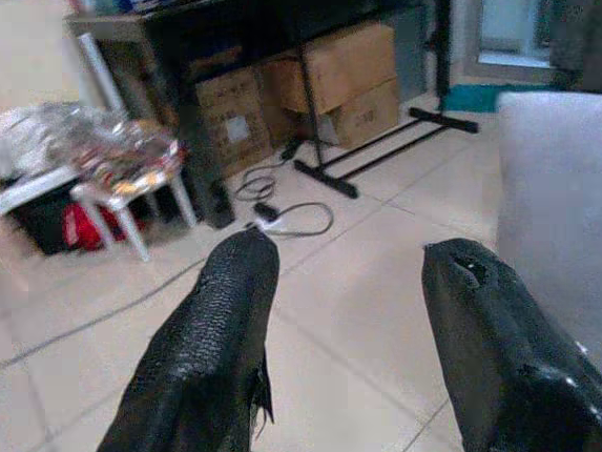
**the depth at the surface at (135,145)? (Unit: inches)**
47.9 inches

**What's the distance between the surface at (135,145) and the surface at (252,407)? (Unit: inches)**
49.6 inches

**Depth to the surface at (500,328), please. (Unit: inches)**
2.5 inches

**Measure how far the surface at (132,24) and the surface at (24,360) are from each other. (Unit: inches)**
35.9 inches

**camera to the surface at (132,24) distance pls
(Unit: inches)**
44.8 inches

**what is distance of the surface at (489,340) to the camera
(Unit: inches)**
2.6 inches

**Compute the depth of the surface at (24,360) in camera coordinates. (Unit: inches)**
44.9 inches

